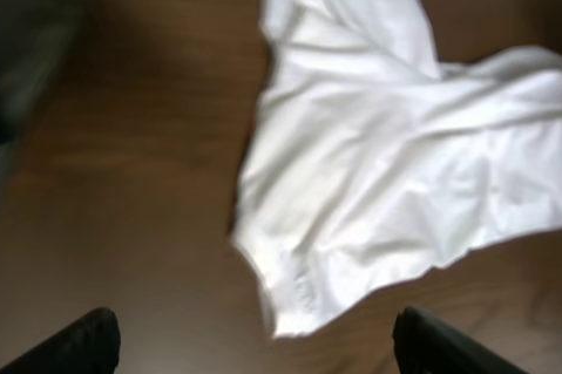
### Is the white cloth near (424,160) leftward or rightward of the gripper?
The white cloth near (424,160)? right.

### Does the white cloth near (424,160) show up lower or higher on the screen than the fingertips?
The white cloth near (424,160) is higher in the photo.

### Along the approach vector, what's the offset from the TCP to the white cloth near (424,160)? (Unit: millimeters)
283mm.

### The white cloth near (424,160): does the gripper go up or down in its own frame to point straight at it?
It's down in the gripper's frame.

